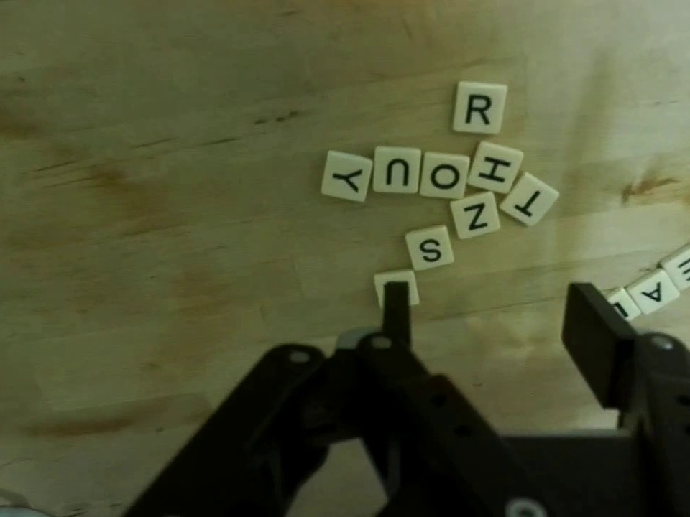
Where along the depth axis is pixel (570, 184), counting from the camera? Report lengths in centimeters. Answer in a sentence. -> Relative to the camera, pixel (570, 184) sits at a depth of 21.7 centimeters.
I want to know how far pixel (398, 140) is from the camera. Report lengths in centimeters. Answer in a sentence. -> Pixel (398, 140) has a depth from the camera of 21.2 centimeters.
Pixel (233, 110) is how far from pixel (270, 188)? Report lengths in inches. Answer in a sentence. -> The real-world distance between pixel (270, 188) and pixel (233, 110) is approximately 1.4 inches.
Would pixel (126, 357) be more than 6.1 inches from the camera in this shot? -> yep
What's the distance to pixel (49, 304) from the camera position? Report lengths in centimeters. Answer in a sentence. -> The z-distance from the camera to pixel (49, 304) is 25.9 centimeters.
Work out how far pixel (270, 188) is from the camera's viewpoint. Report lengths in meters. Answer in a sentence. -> The distance between the lens and pixel (270, 188) is 0.225 meters.
